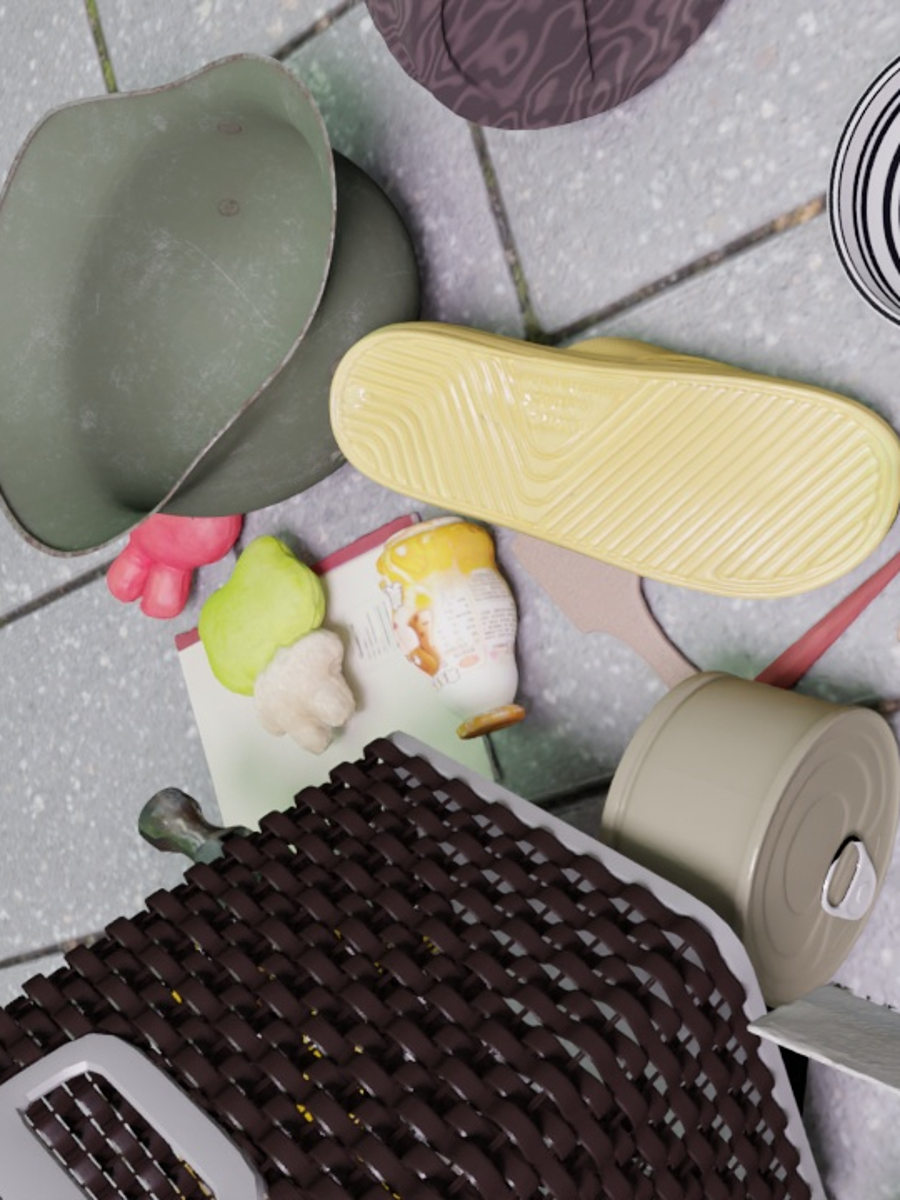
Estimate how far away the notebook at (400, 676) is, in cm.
86.3
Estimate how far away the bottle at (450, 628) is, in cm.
77.0
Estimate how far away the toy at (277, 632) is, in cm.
84.0
